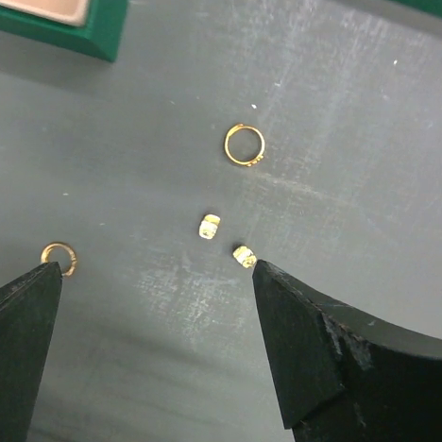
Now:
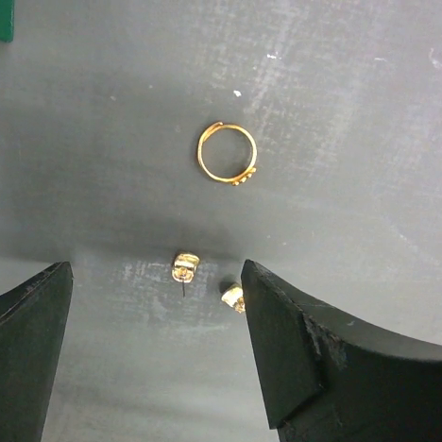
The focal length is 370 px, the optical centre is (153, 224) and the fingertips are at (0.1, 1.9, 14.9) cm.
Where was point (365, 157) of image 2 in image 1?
[340, 157]
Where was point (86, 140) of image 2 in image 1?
[151, 129]
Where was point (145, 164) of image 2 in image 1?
[189, 149]
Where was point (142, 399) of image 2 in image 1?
[165, 343]
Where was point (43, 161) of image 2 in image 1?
[121, 141]
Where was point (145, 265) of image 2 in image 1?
[180, 223]
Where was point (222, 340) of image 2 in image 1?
[231, 293]
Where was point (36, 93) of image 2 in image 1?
[124, 96]
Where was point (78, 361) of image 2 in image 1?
[119, 300]
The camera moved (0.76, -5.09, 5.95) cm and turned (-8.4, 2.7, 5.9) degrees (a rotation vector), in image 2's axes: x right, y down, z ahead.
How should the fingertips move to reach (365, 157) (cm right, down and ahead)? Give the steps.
Same point in image 1: (340, 157)
Lens distortion: small
Without the rotation = (340, 157) rotated by (8.4, -2.7, -5.9) degrees = (315, 83)
Shift in y = 83 - 157 = -74 px
Pixels from centre = 83 - 224 = -141 px
Depth = (focal length * move down - pixels from centre * move ahead) / shift = (370 * (-5.09) - (-141) * 5.95) / (-74) = (-1883.3 - (-838.95)) / (-74) = -1044.35 / (-74) = 14.1 cm
Right of the camera = (x - centre x) * depth / focal length = (365 - 153) * 14.1 / 370 = 8.1 cm
Down from the camera = (y - centre y) * depth / focal length = (157 - 224) * 14.1 / 370 = -2.6 cm
Offset = (right, down, depth) - fingertips = (8.1, -2.6, 14.1) - (0.1, 1.9, 14.9) = (8.0, -4.5, -0.8) cm
If I closed now, would that point be between the fingertips? no
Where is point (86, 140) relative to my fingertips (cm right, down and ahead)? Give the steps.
Same point in image 1: (151, 129)
Lens distortion: small
Without the rotation = (151, 129) rotated by (8.4, -2.7, -5.9) degrees = (120, 70)
Shift in y = 70 - 140 = -70 px
Pixels from centre = 70 - 224 = -154 px
Depth = (focal length * move down - pixels from centre * move ahead) / shift = (370 * (-5.09) - (-154) * 5.95) / (-70) = (-1883.3 - (-916.3)) / (-70) = -967 / (-70) = 13.8 cm
Right of the camera = (x - centre x) * depth / focal length = (86 - 153) * 13.8 / 370 = -2.5 cm
Down from the camera = (y - centre y) * depth / focal length = (140 - 224) * 13.8 / 370 = -3.1 cm
Offset = (right, down, depth) - fingertips = (-2.5, -3.1, 13.8) - (0.1, 1.9, 14.9) = (-2.6, -5.0, -1.1) cm
If I closed now, would that point be between the fingertips? no
